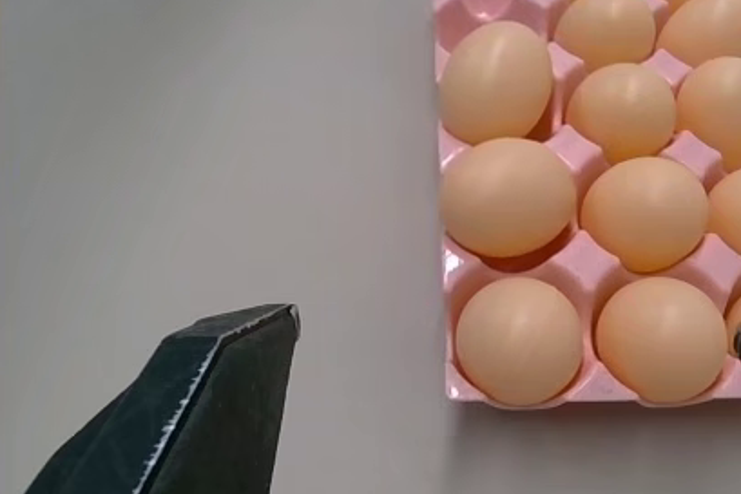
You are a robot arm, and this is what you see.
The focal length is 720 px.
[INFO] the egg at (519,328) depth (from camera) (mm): 210
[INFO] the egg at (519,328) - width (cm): 3.8
